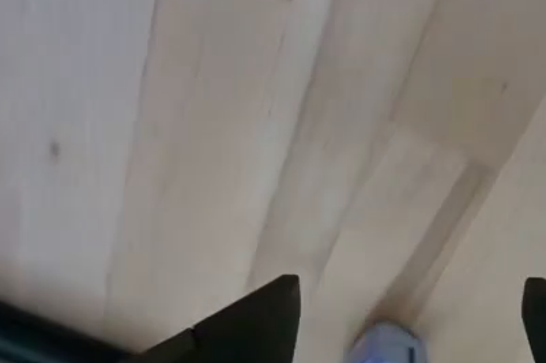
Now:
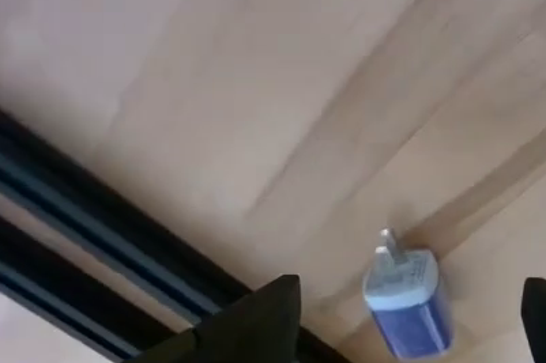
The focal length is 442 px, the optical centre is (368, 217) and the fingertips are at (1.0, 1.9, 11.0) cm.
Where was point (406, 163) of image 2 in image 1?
[343, 258]
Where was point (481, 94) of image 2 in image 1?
[378, 188]
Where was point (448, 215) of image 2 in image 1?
[400, 289]
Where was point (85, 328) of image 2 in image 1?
out of view
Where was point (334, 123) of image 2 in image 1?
[272, 243]
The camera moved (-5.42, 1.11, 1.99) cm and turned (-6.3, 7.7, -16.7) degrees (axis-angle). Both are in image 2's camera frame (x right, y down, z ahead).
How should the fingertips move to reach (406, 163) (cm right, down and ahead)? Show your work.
In image 1: (343, 258)
Lens distortion: small
Without the rotation = (343, 258) rotated by (6.3, -7.7, 16.7) degrees = (280, 192)
Disparity in x = 280 - 406 = -126 px
Pixels from centre = 280 - 368 = -88 px
Depth = (focal length · move right - pixels from centre · move ahead) / disparity = (442 · (-5.42) - (-88) · 1.99) / (-126) = (-2395.64 - (-175.12)) / (-126) = -2220.52 / (-126) = 17.6 cm
Right of the camera = (x - centre x) · depth / focal length = (406 - 368) · 17.6 / 442 = 1.5 cm
Down from the camera = (y - centre y) · depth / focal length = (163 - 217) · 17.6 / 442 = -2.2 cm
Offset = (right, down, depth) - fingertips = (1.5, -2.2, 17.6) - (1.0, 1.9, 11.0) = (0.5, -4.1, 6.6) cm
Between the fingers? no
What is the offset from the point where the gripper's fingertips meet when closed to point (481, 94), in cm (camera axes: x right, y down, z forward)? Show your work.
In image 1: (378, 188)
Lens distortion: small
Without the rotation = (378, 188) rotated by (6.3, -7.7, 16.7) degrees = (334, 134)
Disparity in x = 334 - 481 = -147 px
Pixels from centre = 334 - 368 = -34 px
Depth = (focal length · move right - pixels from centre · move ahead) / disparity = (442 · (-5.42) - (-34) · 1.99) / (-147) = (-2395.64 - (-67.66)) / (-147) = -2327.98 / (-147) = 15.8 cm
Right of the camera = (x - centre x) · depth / focal length = (481 - 368) · 15.8 / 442 = 4.0 cm
Down from the camera = (y - centre y) · depth / focal length = (94 - 217) · 15.8 / 442 = -4.4 cm
Offset = (right, down, depth) - fingertips = (4.0, -4.4, 15.8) - (1.0, 1.9, 11.0) = (3.0, -6.3, 4.8) cm
Between the fingers? no
